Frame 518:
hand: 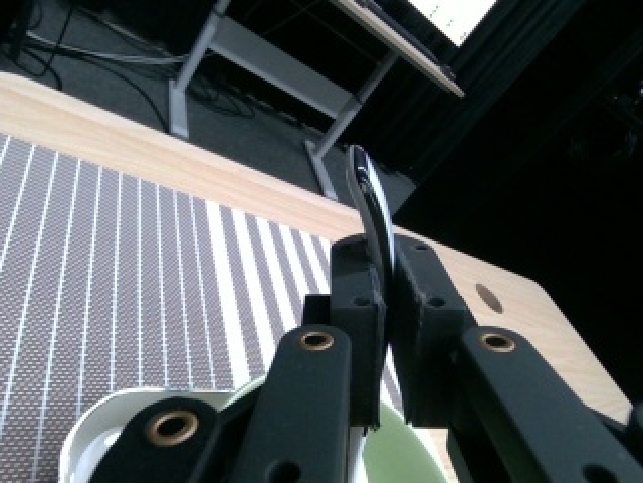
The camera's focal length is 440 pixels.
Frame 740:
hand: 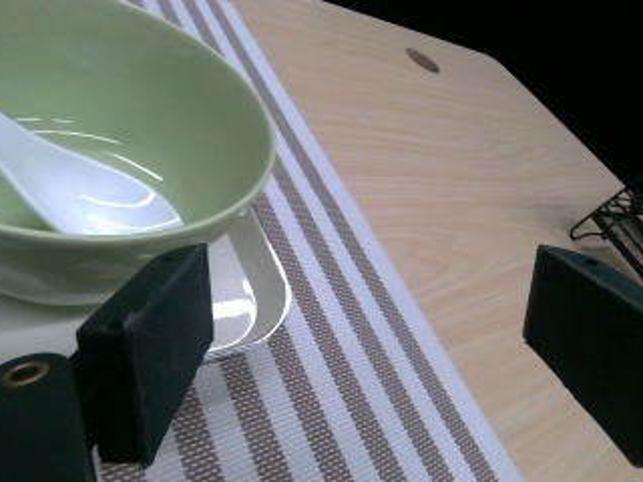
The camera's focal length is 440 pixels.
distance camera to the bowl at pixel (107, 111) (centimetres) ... 18.6
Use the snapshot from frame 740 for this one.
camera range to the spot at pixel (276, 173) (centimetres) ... 25.9
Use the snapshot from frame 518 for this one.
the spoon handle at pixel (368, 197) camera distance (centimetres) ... 9.2
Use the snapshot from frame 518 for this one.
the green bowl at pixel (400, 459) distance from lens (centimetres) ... 19.6
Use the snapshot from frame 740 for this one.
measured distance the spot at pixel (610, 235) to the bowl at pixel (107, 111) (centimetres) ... 38.5
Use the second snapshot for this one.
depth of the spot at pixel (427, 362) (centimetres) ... 21.6
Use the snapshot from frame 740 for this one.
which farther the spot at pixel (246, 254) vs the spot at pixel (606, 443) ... spot at pixel (606, 443)
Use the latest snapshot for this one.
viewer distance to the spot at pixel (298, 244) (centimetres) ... 23.0
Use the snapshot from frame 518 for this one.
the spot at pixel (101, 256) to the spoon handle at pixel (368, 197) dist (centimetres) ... 20.9
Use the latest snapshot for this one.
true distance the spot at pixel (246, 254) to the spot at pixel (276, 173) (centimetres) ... 7.4
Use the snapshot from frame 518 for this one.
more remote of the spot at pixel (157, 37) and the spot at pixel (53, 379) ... spot at pixel (157, 37)
